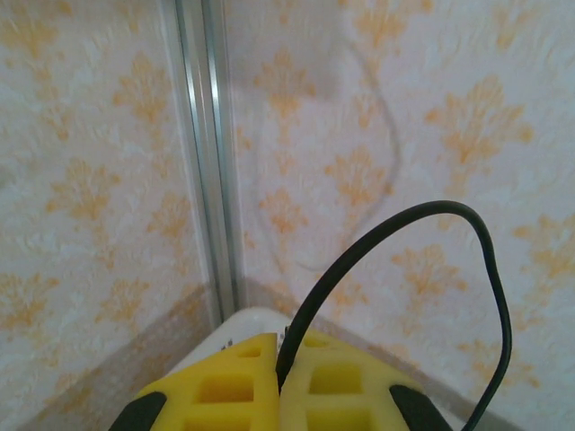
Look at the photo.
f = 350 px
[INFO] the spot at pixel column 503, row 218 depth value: 22.9 cm.
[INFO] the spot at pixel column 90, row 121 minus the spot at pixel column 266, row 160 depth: -7.3 cm.
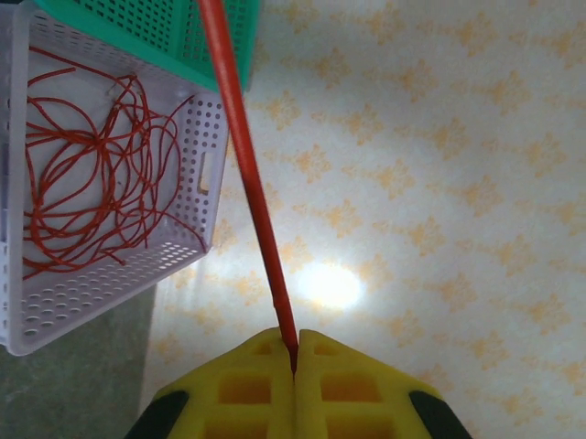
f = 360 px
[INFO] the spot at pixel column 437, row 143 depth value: 50.5 cm.
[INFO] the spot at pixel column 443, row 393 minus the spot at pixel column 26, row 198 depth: 20.0 cm.
